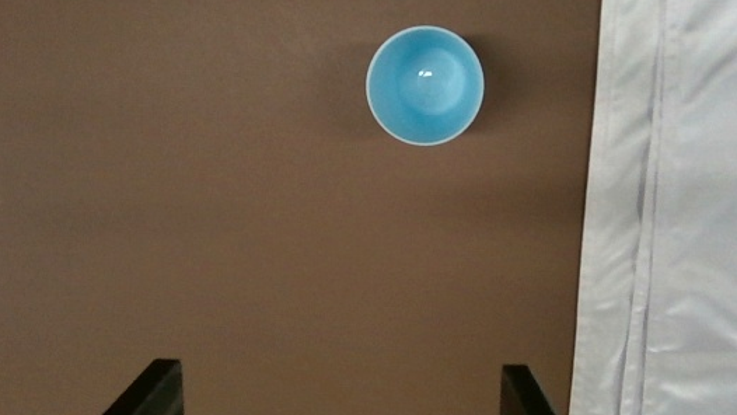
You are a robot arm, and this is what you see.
In a horizontally flipped print of this photo, which half, left or right, should you tell a friend to check for the part of the wrinkly cloth at pixel [698, 339]? Format: JSON -> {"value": "left"}
Shifting the gripper to the camera's left: is that moving closer to the blue cup? Format: JSON -> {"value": "no"}
